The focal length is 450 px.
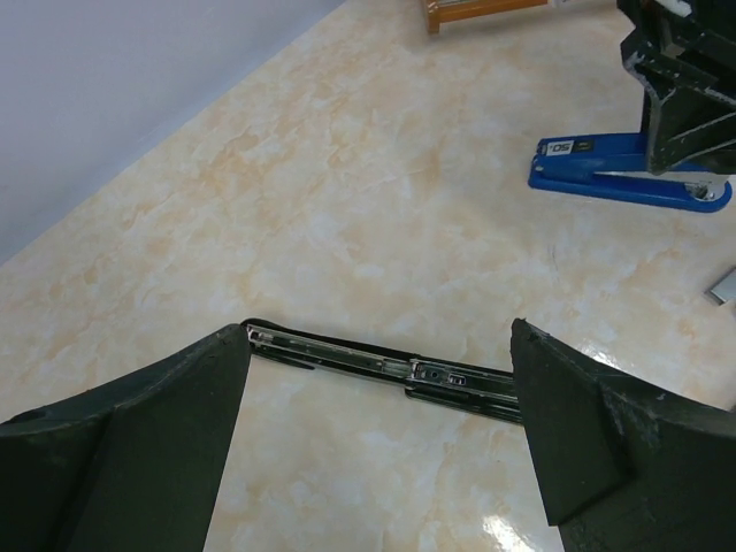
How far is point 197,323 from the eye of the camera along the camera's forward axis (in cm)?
39.3

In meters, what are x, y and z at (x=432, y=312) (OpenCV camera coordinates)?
(0.047, 0.028, 0.360)

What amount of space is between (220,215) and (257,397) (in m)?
0.184

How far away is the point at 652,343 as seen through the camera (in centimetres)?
32.2

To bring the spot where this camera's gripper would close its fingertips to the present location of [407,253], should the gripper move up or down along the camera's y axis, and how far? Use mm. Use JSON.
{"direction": "up", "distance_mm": 39}

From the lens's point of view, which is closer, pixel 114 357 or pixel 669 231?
pixel 669 231

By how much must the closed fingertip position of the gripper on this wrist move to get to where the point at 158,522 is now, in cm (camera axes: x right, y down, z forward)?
(-4.5, 3.1, -5.9)

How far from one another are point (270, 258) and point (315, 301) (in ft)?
0.208

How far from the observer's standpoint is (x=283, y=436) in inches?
13.39

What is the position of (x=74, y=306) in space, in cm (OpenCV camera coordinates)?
(-28.5, 2.8, 42.3)

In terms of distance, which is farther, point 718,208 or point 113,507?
point 718,208

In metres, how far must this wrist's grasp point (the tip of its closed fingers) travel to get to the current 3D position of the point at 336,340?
0.192

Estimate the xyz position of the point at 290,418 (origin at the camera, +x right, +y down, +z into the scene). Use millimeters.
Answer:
(-64, 109, 345)

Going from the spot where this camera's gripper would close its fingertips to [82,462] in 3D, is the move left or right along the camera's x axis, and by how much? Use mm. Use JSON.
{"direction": "left", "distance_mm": 46}

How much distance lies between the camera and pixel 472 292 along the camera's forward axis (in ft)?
1.184

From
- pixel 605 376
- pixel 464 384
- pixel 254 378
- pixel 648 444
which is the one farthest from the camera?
pixel 254 378

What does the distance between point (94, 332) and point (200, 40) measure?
319mm

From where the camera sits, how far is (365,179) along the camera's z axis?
1.390 feet

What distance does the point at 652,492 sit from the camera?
2.74 inches

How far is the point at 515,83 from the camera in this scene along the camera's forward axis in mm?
441

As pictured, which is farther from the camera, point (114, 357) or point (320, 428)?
point (114, 357)

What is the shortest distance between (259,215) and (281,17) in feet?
0.852

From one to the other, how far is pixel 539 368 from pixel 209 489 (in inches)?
3.65

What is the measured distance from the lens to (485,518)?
295 millimetres

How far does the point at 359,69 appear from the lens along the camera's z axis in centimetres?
48.5

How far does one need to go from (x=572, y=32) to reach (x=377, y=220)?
0.286m

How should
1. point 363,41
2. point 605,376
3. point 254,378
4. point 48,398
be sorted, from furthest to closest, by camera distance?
1. point 363,41
2. point 48,398
3. point 254,378
4. point 605,376
